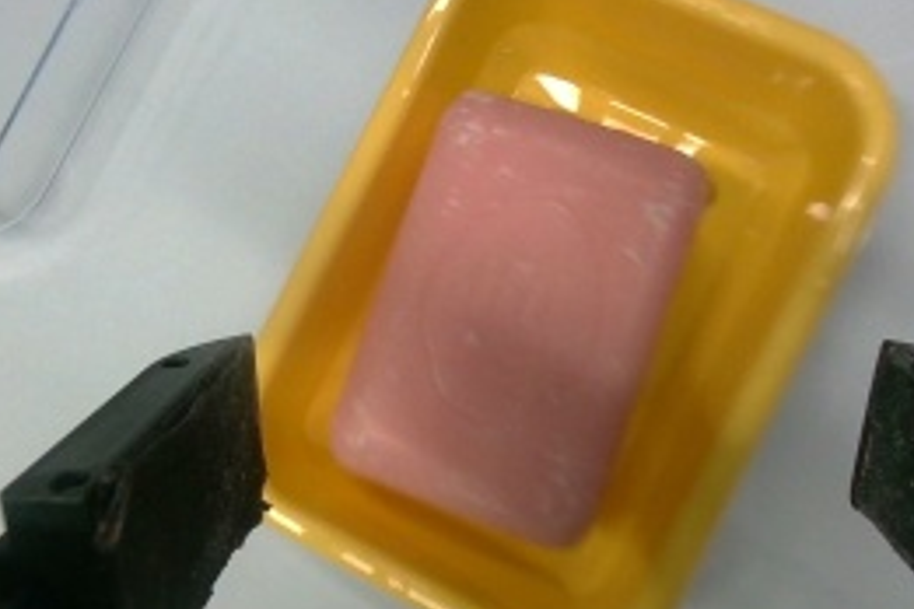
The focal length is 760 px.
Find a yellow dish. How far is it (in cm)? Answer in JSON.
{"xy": [569, 26], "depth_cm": 16.3}
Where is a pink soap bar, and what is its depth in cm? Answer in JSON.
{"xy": [558, 204], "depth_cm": 13.9}
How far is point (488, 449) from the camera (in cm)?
13.7
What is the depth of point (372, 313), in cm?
14.4
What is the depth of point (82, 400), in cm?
19.3
